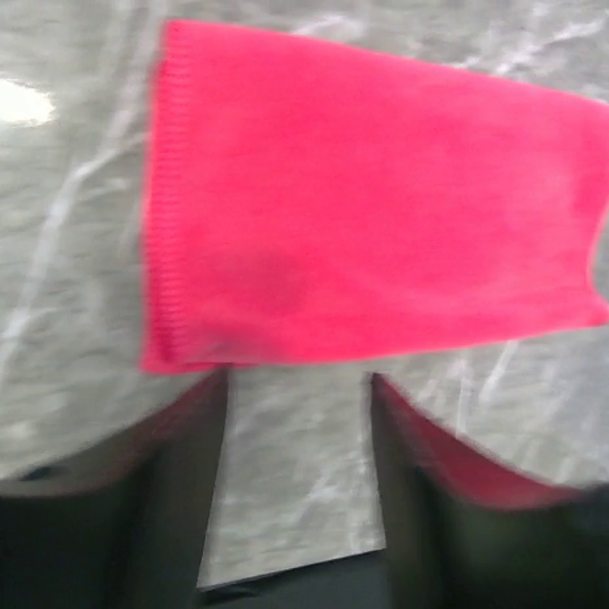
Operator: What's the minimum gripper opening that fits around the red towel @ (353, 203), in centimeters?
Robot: 15.6 cm
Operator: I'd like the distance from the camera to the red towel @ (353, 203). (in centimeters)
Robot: 26.4 cm
